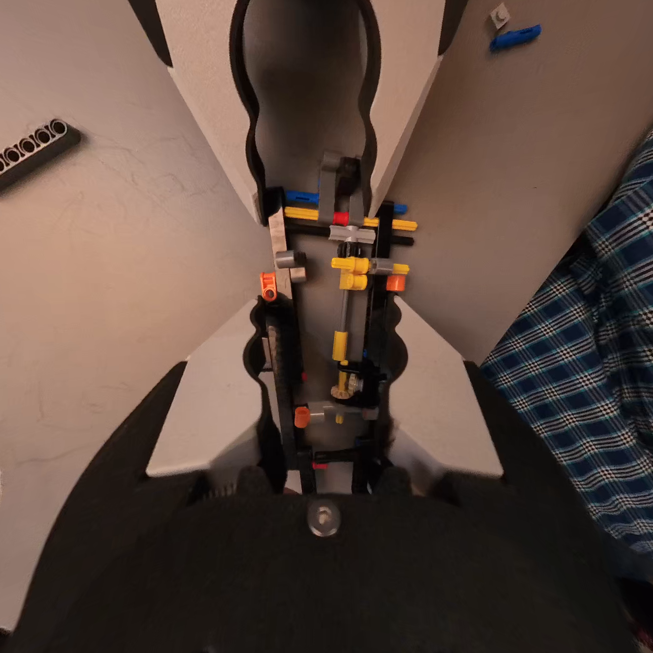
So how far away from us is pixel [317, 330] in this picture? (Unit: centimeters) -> 16.0 cm
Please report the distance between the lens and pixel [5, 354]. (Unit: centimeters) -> 14.5 cm
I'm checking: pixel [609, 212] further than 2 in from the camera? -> yes
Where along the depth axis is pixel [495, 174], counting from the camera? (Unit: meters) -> 0.154 m
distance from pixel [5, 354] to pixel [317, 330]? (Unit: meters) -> 0.166 m
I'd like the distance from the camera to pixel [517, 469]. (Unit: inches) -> 2.4 in
